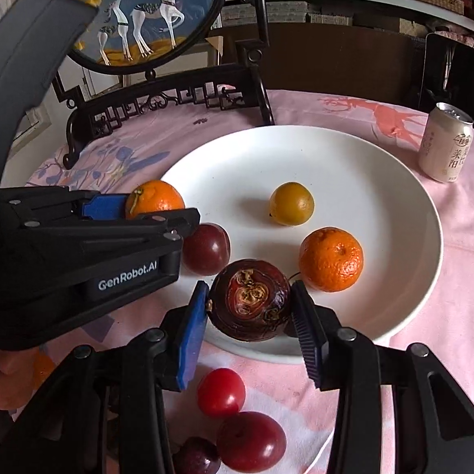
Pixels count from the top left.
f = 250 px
Input: With y measured upward from the image's bottom edge, is the y of the dark chestnut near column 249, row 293 less than the y of the red tomato near column 221, row 389?
Output: No.
Input: For a loop over y counting down from height-1 in top-left-origin pixel coordinates, which is reached first, the red tomato near column 221, row 389 or the dark chestnut?
Output: The red tomato.
